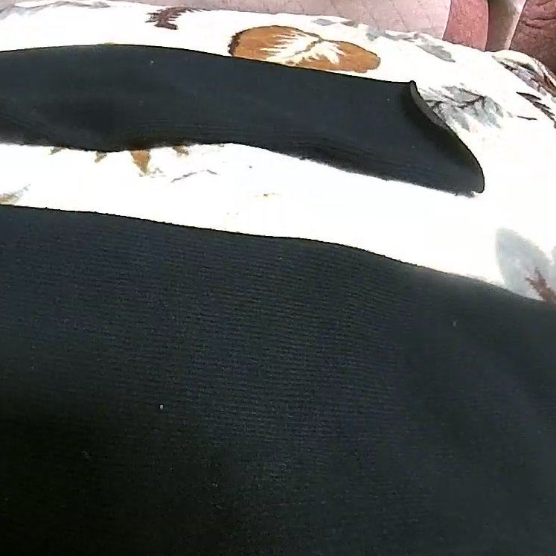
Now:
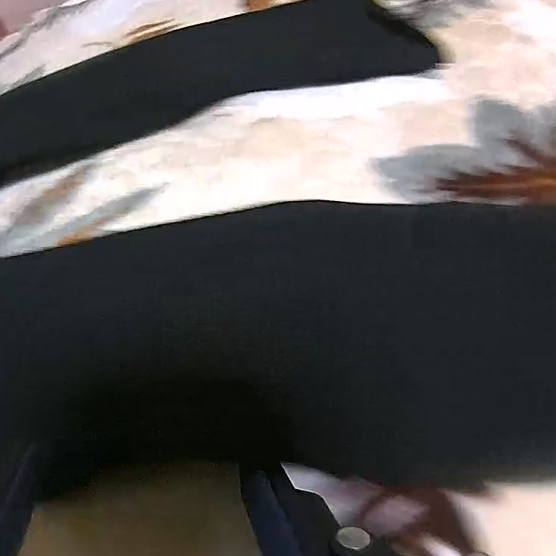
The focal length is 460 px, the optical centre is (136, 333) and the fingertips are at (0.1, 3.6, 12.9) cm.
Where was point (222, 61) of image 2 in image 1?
[212, 97]
